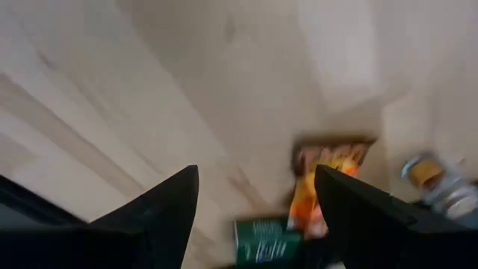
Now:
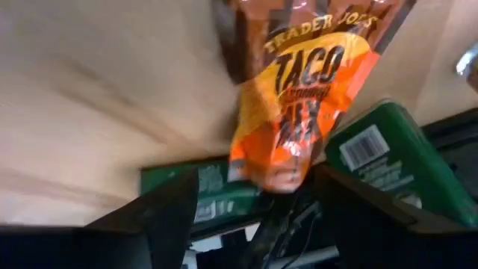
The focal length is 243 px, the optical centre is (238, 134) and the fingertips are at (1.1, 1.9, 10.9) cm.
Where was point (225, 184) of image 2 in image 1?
[283, 232]
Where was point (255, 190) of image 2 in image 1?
[300, 236]
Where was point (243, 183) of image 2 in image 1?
[294, 233]
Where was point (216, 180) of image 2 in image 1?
[280, 229]
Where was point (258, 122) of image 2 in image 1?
[305, 196]
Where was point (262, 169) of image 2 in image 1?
[305, 225]
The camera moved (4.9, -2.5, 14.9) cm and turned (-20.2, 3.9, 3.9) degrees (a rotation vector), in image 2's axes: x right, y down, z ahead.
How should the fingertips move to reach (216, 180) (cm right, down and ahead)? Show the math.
In image 1: (280, 229)
Lens distortion: small
Corrected for the turn = (280, 229) rotated by (20.2, -3.9, -3.9) degrees = (264, 136)
Shift in x = 264 − 216 = 48 px
Pixels from centre = 264 − 238 = 26 px
Depth = (focal length × move right − pixels from centre × move ahead) ÷ shift = (243 × 4.9 − 26 × 14.9) ÷ 48 = (1190.7 − 387.4) ÷ 48 = 803.3 ÷ 48 = 16.7 cm
Right of the camera = (x − centre x) × depth ÷ focal length = (216 − 238) × 16.7 ÷ 243 = -1.5 cm
Down from the camera = (y − centre y) × depth ÷ focal length = (180 − 134) × 16.7 ÷ 243 = 3.2 cm
Offset = (right, down, depth) − fingertips = (-1.5, 3.2, 16.7) − (1.1, 1.9, 10.9) = (-2.6, 1.3, 5.8) cm
Between the fingers? no
